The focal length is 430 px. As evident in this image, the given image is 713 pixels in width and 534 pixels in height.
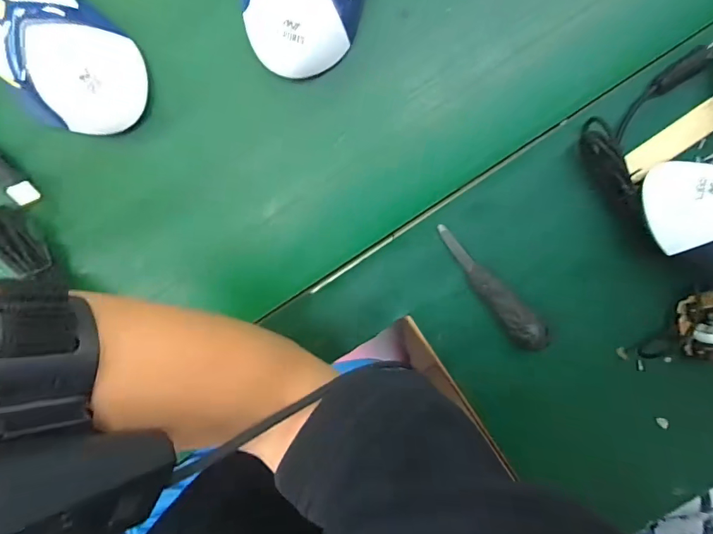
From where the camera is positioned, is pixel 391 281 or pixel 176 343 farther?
pixel 391 281

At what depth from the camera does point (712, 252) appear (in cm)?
22.3

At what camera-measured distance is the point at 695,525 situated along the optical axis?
52.3 cm

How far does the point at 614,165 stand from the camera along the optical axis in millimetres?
248

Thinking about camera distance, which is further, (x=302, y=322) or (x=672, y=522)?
(x=672, y=522)

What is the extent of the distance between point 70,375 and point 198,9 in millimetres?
231

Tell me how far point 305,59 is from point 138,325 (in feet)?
0.574

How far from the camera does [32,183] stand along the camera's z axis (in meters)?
0.289

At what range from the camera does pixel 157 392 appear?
185mm

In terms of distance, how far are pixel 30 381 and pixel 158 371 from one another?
0.142 ft

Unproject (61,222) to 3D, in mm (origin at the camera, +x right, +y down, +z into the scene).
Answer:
(-190, -29, 295)

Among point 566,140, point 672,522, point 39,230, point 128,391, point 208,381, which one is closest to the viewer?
point 128,391

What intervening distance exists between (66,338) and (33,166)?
188mm

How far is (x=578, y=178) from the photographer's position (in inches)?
10.52

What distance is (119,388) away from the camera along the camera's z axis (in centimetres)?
17.4

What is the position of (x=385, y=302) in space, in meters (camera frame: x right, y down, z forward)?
(0.022, 0.025, 0.294)

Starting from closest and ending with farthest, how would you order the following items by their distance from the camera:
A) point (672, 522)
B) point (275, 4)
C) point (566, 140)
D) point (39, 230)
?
1. point (275, 4)
2. point (566, 140)
3. point (39, 230)
4. point (672, 522)

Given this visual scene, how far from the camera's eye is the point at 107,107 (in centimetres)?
26.3

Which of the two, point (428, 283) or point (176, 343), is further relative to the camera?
point (428, 283)

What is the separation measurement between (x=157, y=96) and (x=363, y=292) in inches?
7.15

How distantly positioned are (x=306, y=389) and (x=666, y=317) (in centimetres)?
25.0

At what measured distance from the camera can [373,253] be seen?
0.288 metres

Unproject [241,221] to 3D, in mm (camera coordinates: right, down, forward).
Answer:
(-80, -32, 309)
